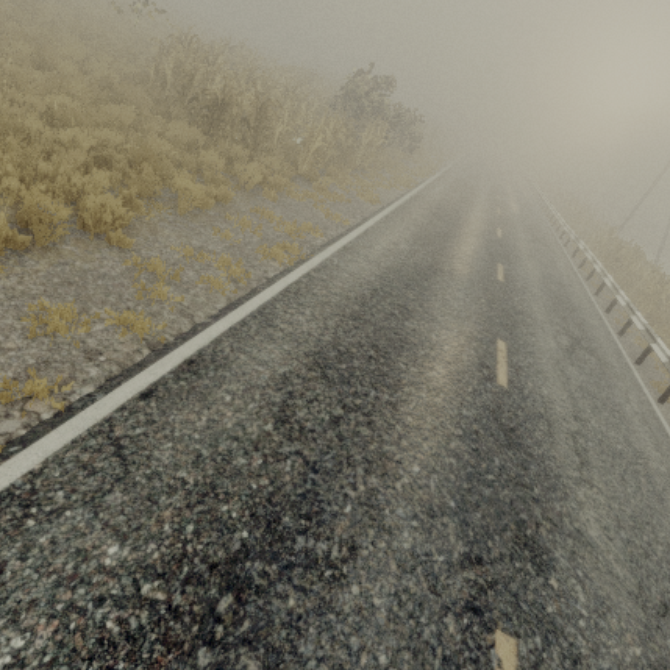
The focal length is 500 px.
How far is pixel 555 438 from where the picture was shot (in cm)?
684

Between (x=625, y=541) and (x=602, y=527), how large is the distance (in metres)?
0.29

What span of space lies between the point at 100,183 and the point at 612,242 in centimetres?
2388

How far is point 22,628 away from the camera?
9.30 feet

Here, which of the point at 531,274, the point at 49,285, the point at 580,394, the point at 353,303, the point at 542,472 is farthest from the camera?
the point at 531,274

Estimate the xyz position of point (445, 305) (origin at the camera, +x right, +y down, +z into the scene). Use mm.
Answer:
(2136, -595, 9402)

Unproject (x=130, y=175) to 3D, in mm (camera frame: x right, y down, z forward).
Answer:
(-3535, -2805, 8735)

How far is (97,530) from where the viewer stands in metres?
3.41

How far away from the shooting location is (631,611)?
469cm

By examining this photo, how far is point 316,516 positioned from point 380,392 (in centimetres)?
212

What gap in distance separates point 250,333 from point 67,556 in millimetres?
3193

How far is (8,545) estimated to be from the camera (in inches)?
124

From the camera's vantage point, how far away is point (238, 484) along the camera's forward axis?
13.5ft

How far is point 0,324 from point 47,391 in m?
1.06

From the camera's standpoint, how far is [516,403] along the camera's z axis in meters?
7.18

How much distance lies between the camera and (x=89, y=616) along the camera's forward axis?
299cm

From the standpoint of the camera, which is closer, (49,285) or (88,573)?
(88,573)

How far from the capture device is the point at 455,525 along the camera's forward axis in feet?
15.2

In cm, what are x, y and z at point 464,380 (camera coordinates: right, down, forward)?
(187, 62, 713)

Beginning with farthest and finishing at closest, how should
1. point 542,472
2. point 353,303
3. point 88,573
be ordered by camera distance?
point 353,303, point 542,472, point 88,573

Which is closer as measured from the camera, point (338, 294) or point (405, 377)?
point (405, 377)

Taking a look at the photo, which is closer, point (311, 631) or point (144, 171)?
point (311, 631)

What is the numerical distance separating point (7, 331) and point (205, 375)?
1790mm
